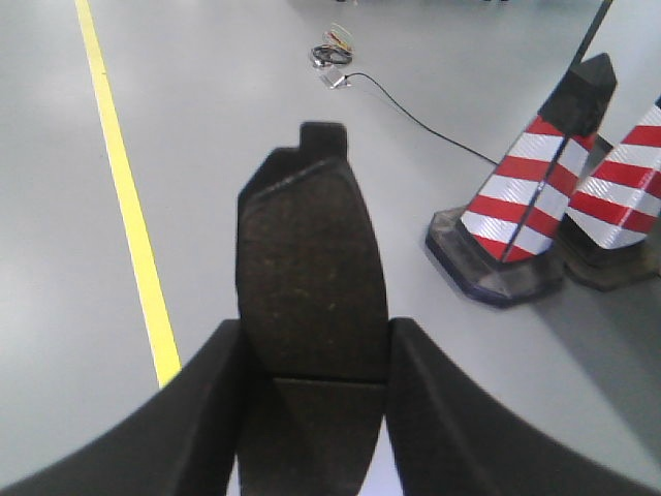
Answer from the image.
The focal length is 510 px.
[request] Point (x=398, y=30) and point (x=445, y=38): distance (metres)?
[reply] 0.28m.
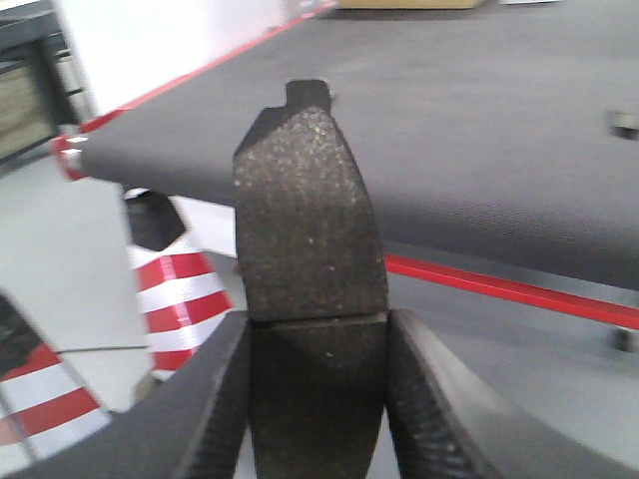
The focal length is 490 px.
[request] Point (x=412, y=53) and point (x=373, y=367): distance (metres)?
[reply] 1.12m.
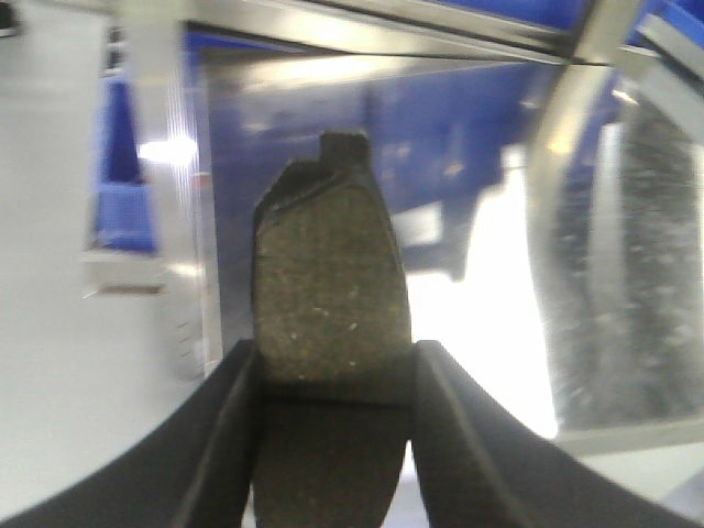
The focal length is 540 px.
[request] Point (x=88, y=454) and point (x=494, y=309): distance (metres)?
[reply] 0.96m.
